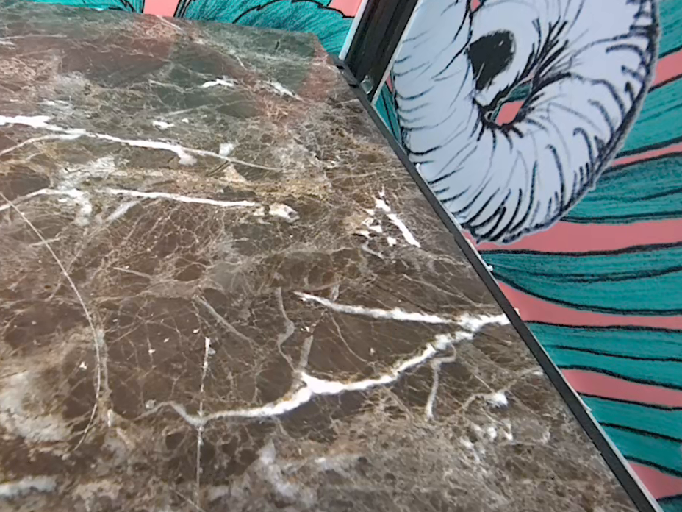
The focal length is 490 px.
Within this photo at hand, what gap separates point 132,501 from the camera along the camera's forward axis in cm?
15.1

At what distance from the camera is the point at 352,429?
207 mm

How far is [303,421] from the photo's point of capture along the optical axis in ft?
0.655

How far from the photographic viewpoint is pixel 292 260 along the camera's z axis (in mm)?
258

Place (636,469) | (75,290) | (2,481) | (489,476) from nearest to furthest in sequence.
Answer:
(2,481), (75,290), (489,476), (636,469)

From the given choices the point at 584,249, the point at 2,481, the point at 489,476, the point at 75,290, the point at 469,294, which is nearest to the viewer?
the point at 2,481

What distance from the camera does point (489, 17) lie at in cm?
40.7

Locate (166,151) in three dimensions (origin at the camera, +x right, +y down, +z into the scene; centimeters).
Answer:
(-10.2, -5.7, 27.7)

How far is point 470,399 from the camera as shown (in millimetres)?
244

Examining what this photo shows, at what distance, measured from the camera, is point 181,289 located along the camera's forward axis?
217 millimetres

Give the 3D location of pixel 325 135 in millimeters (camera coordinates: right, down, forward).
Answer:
(-14, -76, 351)

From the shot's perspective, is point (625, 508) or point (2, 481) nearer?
point (2, 481)

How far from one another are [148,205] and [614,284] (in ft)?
0.872

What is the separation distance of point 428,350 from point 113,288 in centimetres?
15.0

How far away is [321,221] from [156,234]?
9.6 cm

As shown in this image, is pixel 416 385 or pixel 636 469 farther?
pixel 636 469

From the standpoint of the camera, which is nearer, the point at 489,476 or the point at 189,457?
the point at 189,457

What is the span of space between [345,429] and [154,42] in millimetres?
295

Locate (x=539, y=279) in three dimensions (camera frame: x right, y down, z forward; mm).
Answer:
(122, 16, 369)

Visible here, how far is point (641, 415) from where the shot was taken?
31.8 centimetres

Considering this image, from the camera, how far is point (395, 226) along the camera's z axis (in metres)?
0.310

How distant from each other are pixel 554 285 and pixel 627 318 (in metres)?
0.045

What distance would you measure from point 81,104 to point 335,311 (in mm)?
190
